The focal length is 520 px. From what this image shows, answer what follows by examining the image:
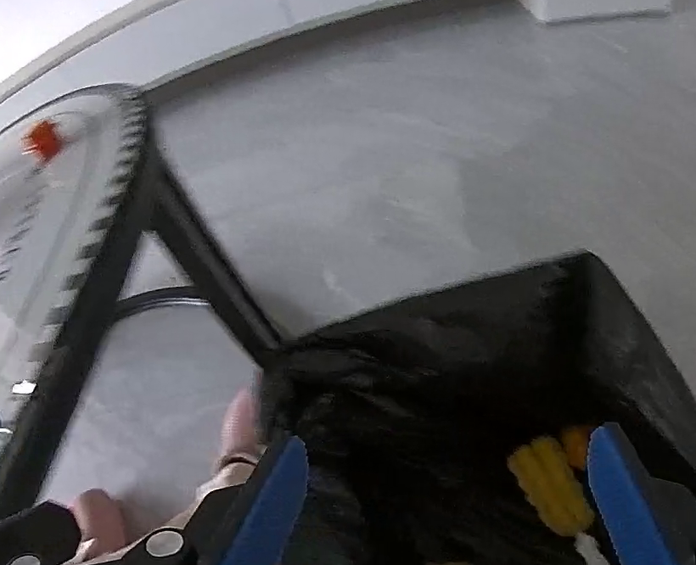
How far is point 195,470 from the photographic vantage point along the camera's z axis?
2.282 ft

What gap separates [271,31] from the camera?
48.70 inches

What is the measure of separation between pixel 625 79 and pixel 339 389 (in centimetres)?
95.7

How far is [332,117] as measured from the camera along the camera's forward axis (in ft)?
3.831

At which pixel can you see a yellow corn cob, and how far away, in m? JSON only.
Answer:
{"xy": [550, 486], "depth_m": 0.459}

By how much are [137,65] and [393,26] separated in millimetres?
759

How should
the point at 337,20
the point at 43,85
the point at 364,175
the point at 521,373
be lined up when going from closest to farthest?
the point at 521,373 < the point at 364,175 < the point at 43,85 < the point at 337,20

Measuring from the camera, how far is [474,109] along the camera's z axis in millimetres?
1017

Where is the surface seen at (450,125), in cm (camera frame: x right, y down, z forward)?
(19.8, -31.8, 100.2)

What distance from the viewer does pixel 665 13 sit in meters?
1.135

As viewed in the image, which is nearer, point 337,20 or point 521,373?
point 521,373

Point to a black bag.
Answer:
(656, 329)

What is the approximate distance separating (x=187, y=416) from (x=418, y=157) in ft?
2.021

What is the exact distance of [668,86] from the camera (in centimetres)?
90.2

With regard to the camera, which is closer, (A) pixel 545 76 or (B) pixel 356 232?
(B) pixel 356 232

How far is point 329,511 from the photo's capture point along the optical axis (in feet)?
1.318

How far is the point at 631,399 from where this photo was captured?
350 millimetres

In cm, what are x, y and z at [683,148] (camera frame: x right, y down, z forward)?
(58.7, -25.1, 76.6)

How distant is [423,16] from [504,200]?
937 mm
